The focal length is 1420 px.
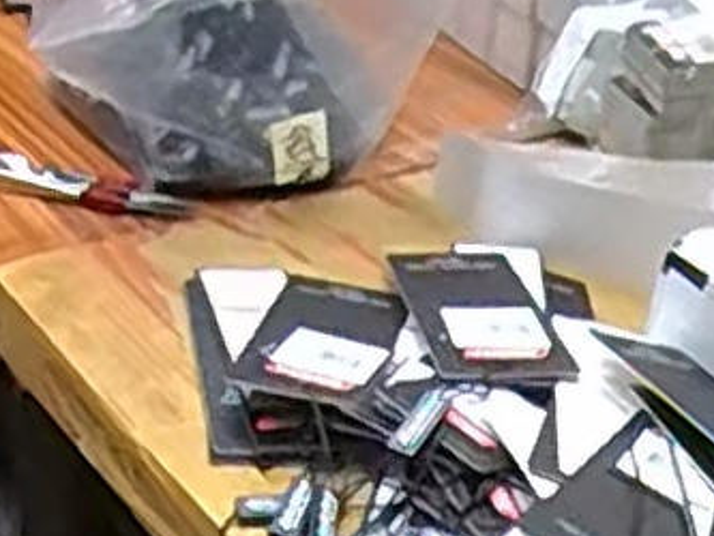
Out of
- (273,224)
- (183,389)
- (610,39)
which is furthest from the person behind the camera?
(610,39)

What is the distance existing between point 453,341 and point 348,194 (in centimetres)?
16.1

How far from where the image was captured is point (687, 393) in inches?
18.86

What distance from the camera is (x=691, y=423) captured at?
1.501 feet

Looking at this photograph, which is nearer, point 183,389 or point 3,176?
point 183,389

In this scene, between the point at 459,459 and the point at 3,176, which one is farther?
the point at 3,176

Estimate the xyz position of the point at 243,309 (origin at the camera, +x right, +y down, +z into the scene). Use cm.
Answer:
(-4.3, 1.6, 53.6)

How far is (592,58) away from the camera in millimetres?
686

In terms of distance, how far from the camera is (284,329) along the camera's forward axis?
51.1 centimetres

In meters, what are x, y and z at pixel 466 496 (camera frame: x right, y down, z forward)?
(0.033, 0.069, 0.433)

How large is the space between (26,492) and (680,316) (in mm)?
291

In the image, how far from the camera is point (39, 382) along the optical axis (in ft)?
1.731

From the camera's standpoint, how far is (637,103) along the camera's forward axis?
0.637 meters

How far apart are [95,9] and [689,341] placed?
0.258 meters

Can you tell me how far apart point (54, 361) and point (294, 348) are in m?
0.091

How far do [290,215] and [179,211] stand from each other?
2.13 inches

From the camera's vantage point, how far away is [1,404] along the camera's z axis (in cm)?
58.4

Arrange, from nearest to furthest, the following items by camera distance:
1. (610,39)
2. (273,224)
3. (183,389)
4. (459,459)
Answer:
(459,459) < (183,389) < (273,224) < (610,39)

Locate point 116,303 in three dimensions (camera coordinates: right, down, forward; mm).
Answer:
(-91, 13, 542)

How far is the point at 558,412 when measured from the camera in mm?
467

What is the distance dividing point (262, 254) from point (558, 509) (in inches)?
8.63

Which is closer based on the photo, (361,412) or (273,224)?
(361,412)

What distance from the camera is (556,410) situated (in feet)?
1.537
